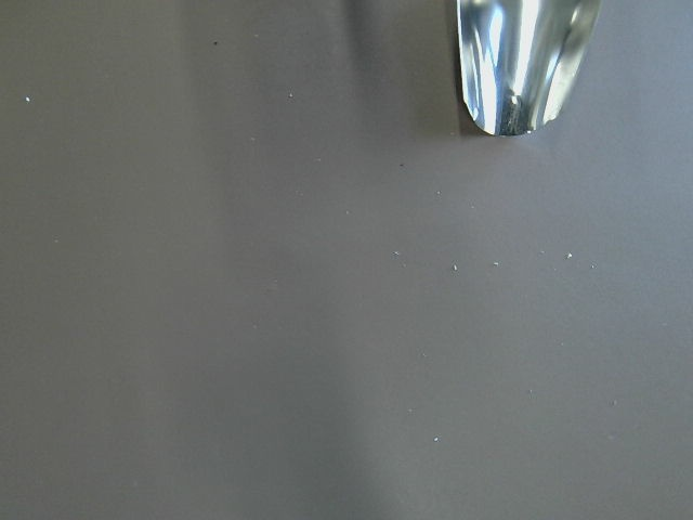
### Estimate how far from the lens point [483, 416] is.
Point [483, 416] sits about 0.351 m away.

### Find the depth of point [243, 230].
0.366 m, roughly.

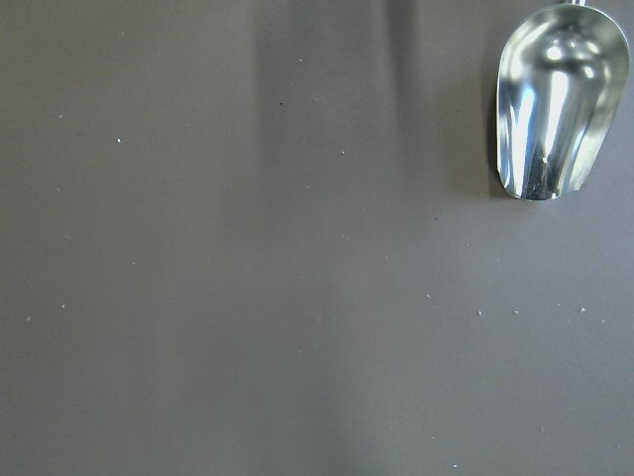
### Estimate how far from the lens point [168, 145] is.
Point [168, 145] sits about 0.406 m away.

### Find the depth of point [541, 31].
0.361 m, roughly.

